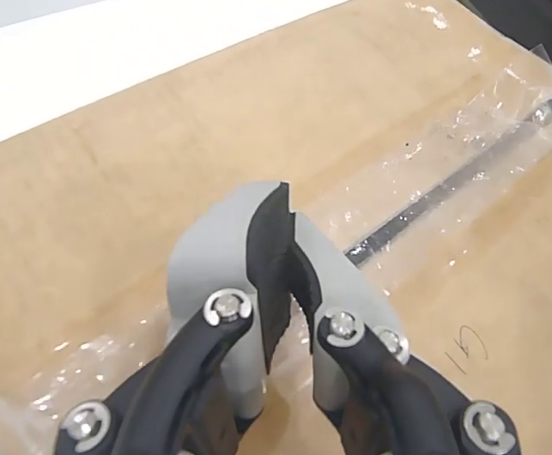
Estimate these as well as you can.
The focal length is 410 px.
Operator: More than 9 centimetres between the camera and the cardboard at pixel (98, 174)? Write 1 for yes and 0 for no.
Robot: 1
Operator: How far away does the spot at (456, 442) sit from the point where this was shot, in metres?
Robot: 0.073 metres.
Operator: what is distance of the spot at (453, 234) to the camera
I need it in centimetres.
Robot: 18.6 centimetres.
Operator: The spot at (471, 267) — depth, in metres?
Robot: 0.182 metres.
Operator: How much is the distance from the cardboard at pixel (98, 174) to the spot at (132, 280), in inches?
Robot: 1.8 inches.
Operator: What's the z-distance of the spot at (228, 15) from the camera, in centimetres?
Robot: 42.6 centimetres.
